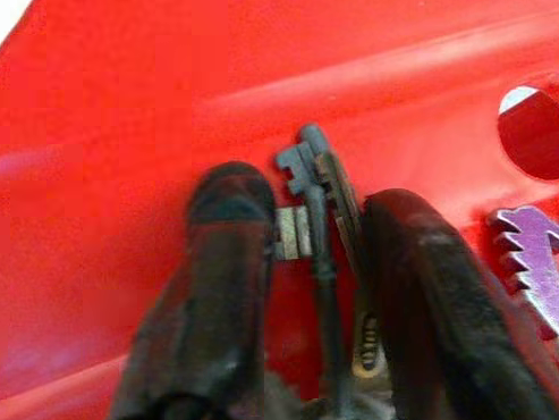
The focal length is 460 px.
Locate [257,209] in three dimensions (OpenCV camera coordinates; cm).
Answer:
(-0.4, 0.0, 9.1)

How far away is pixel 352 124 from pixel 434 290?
0.203 feet

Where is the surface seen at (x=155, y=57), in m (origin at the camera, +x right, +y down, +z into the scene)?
(-0.029, -0.036, 0.109)

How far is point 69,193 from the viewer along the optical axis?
0.343 ft

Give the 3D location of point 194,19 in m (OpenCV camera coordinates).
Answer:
(-0.021, -0.046, 0.110)

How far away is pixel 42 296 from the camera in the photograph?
102 mm

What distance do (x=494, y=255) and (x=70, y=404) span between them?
101 millimetres

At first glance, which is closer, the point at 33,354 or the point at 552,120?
the point at 33,354

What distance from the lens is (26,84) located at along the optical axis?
0.103 m

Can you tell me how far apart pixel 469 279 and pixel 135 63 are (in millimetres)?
87

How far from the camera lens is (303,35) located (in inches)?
4.45

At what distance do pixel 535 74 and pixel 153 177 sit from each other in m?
0.104

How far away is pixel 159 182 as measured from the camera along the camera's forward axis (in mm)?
108

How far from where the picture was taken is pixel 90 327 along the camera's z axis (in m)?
0.103

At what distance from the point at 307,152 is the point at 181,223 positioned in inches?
1.34

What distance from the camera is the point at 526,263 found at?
0.101 m

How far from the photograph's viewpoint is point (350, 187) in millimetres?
105

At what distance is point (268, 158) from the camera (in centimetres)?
11.1

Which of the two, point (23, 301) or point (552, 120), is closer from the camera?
point (23, 301)

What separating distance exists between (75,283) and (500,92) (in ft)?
0.377
